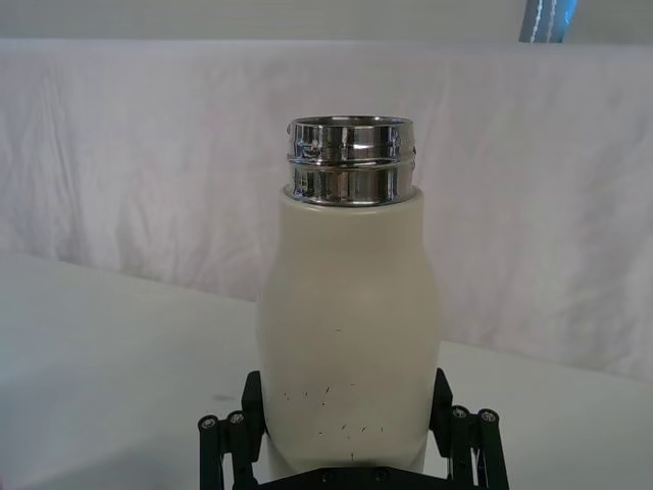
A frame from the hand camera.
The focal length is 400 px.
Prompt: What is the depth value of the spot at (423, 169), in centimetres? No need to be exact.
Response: About 45 centimetres.

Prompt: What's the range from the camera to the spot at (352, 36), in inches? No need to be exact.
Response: It's 26 inches away.

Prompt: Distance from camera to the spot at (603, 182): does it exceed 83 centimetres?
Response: no

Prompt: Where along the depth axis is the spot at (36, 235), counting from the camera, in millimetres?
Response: Depth: 697 millimetres.

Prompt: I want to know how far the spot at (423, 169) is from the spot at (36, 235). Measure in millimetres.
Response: I'd say 670 millimetres.

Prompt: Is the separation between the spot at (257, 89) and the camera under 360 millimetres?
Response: no

